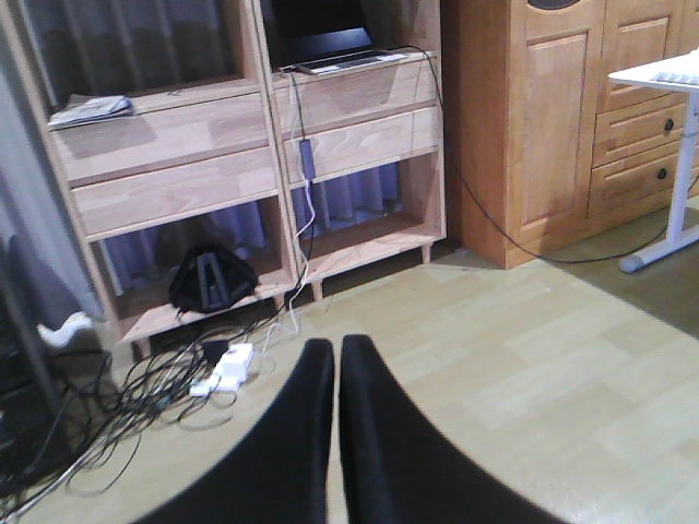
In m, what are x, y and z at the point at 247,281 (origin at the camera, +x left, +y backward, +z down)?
(0.293, -1.762, 0.137)

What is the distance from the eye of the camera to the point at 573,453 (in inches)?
47.61

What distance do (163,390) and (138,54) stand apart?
1.023 m

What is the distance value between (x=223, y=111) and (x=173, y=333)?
76.7cm

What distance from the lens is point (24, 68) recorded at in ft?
4.257

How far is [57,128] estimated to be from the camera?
1.335 m

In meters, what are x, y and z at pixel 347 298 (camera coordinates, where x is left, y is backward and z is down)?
(-0.037, -1.895, 0.209)

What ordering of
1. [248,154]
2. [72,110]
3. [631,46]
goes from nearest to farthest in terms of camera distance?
[72,110]
[248,154]
[631,46]

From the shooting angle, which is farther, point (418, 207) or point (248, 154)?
point (418, 207)

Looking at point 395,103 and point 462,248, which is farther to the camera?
point 462,248

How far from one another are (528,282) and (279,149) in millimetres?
959

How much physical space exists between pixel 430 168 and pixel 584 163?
0.543 metres

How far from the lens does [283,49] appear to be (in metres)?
1.705

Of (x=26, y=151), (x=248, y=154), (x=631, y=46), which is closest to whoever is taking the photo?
(x=248, y=154)

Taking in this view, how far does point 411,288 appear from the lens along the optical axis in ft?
6.262

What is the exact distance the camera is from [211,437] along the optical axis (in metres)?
1.381

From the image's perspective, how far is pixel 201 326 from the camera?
71.58 inches

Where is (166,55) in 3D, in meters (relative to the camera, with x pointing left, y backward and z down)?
(0.540, -1.723, -0.584)

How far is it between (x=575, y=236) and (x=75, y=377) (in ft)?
5.874

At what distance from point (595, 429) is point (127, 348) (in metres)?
1.374

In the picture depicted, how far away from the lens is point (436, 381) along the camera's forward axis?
4.820 ft

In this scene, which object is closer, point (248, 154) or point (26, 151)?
point (248, 154)

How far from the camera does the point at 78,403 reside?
4.813ft
